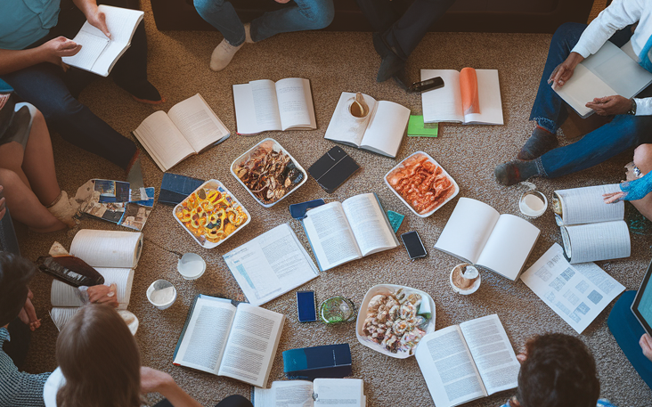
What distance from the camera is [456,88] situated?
10.7ft

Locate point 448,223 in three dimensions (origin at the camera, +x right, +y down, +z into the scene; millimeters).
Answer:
(533, 87, 2924)

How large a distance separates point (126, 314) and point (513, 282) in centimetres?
158

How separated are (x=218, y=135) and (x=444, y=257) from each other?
1.18 m

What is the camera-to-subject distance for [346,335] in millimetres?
2740

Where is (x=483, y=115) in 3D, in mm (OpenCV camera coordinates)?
(755, -424, 3204)

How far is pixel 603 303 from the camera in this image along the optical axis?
9.13ft

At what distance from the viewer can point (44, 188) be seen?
9.42ft

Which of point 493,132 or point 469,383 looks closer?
point 469,383

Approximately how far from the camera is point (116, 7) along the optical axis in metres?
3.04

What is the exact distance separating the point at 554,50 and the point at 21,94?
239cm

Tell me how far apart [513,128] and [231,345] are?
1656 millimetres

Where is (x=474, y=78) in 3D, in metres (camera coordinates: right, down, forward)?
(0.72, -0.61, 3.25)

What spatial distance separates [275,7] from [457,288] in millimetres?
1615

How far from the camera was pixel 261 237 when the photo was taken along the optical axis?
9.54ft

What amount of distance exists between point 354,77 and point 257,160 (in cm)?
70

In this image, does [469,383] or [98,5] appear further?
[98,5]

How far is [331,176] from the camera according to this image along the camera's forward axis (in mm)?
3068

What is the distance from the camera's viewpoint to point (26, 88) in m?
2.88

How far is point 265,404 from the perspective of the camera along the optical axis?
2572 mm

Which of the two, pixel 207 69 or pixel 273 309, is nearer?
pixel 273 309
